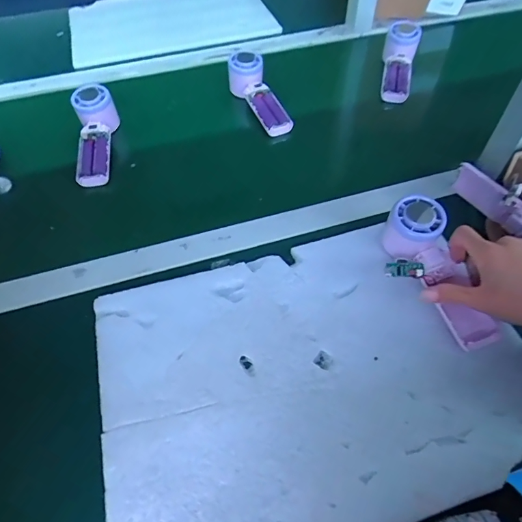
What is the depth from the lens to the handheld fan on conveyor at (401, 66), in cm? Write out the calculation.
Opposite edges: (407, 20), (389, 103)
Physical span across the line of sight ≈ 14.8 cm
Span in the image = √((407 − 389)² + (103 − 20)²) = 85 px
Focal length ≈ 390 px
Depth = focal length × physical span / span in the image = 390 × 14.8 / 85 = 67.9 cm
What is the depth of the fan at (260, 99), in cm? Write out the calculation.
Opposite edges: (235, 52), (276, 136)
Physical span across the line of sight ≈ 14.9 cm
Span in the image = √((276 − 235)² + (136 − 52)²) = 93 px
Depth = focal length × physical span / span in the image = 390 × 14.9 / 93 = 62.5 cm
